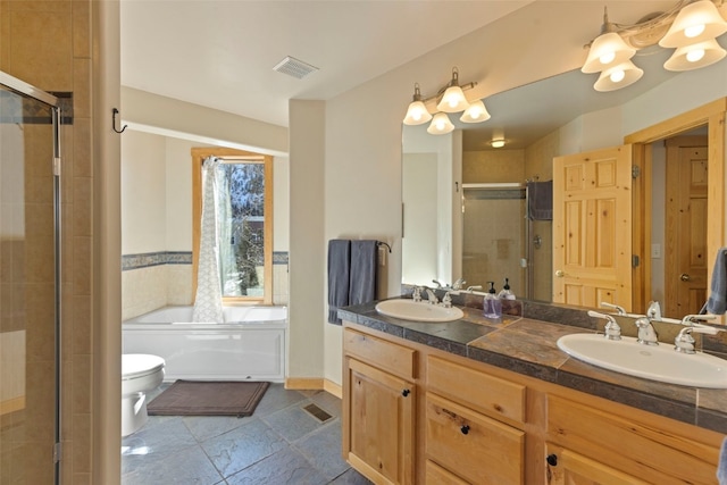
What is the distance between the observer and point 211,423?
7.05ft

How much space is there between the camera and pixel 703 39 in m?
1.09

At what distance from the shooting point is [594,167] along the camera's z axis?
4.52ft

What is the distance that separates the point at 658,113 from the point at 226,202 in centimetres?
368

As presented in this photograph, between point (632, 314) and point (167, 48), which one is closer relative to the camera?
point (632, 314)

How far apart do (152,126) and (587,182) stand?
9.67ft

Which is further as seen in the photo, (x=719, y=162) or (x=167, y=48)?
(x=167, y=48)

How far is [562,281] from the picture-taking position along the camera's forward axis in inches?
58.0

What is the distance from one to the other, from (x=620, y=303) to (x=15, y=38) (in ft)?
8.02

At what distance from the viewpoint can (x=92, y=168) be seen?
104 cm

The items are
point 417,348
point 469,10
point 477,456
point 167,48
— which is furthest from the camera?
point 167,48

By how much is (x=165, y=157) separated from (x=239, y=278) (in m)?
1.62

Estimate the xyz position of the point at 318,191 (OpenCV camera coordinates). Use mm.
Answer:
(-375, -428, 2600)

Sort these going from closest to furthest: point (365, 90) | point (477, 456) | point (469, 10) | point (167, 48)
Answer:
point (477, 456) < point (469, 10) < point (167, 48) < point (365, 90)

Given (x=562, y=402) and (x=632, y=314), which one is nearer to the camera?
(x=562, y=402)

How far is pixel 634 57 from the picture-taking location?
1264 mm

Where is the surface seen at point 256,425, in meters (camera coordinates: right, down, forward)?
(-0.73, 1.25, 2.13)

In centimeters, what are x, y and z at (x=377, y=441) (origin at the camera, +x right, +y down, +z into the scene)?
(7, 94, 148)

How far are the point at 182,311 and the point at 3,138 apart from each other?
2856 millimetres

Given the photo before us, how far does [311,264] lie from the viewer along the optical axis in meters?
2.62

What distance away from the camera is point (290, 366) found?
2650 mm

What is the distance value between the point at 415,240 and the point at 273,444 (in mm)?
1565

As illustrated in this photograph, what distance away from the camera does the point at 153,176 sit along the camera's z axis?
3.42m
